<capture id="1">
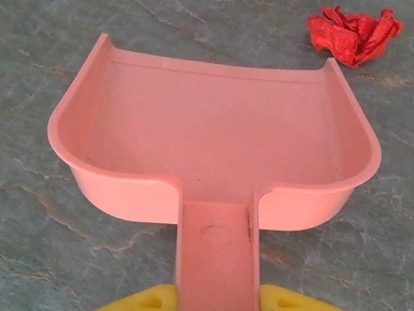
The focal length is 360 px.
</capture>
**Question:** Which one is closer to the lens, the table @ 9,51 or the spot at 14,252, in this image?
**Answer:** the spot at 14,252

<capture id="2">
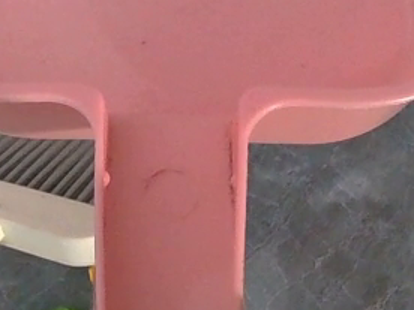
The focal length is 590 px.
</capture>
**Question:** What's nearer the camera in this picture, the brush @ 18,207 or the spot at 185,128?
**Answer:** the spot at 185,128

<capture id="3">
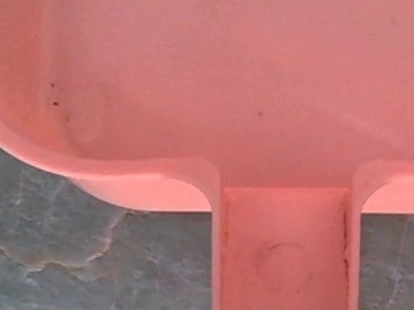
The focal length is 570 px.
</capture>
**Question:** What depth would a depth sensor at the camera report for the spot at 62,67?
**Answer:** 150 mm

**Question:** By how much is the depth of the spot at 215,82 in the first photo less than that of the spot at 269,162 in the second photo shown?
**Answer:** 171 mm

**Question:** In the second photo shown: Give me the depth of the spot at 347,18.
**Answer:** 139 mm

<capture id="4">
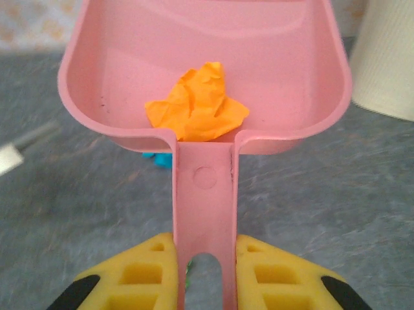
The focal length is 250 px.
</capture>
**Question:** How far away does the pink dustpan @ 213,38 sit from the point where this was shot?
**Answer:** 151 mm

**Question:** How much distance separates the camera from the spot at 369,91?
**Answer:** 404 mm

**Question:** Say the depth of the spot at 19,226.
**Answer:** 391 mm

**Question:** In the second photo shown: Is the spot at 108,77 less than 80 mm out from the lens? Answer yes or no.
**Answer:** no

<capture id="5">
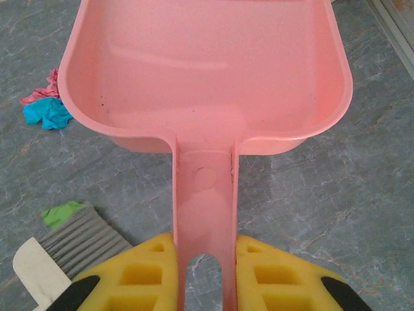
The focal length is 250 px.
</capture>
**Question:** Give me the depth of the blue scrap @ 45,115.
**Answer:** 375 mm

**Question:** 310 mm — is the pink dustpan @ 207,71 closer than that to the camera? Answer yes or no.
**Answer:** yes

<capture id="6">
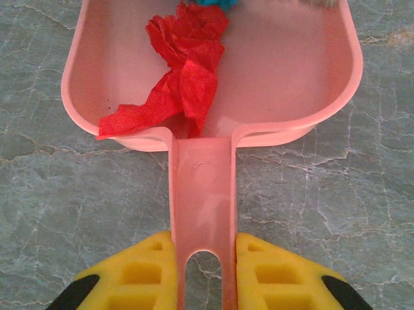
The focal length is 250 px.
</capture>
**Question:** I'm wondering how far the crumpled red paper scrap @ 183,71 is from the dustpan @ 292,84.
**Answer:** 63 mm

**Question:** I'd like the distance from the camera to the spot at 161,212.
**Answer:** 129 mm

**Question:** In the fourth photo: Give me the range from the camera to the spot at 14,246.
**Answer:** 375 mm

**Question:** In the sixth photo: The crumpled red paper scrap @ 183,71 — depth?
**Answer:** 107 mm

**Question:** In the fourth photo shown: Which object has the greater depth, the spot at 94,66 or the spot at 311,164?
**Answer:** the spot at 311,164

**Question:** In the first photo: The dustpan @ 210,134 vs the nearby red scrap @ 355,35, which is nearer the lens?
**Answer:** the dustpan

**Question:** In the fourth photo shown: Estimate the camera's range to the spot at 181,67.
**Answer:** 146 mm

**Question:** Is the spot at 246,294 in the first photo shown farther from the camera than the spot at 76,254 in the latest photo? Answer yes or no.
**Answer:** no

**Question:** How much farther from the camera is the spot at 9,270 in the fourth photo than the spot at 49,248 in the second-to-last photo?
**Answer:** 74 mm

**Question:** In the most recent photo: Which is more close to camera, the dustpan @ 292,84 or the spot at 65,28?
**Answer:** the dustpan @ 292,84

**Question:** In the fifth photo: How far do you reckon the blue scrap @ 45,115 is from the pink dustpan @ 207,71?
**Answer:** 336 mm

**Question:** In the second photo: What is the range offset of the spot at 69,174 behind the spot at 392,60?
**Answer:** 226 mm

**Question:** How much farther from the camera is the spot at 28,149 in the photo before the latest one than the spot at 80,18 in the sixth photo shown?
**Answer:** 245 mm

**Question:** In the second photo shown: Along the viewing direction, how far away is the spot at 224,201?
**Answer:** 93 mm

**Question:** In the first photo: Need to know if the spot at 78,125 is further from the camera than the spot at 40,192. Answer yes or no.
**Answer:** no

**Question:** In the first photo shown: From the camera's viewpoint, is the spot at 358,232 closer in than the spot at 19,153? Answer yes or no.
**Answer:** yes

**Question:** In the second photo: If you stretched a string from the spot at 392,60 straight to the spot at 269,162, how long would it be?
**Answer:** 246 mm

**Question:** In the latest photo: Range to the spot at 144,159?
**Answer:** 137 mm

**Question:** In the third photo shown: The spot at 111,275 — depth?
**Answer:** 164 mm

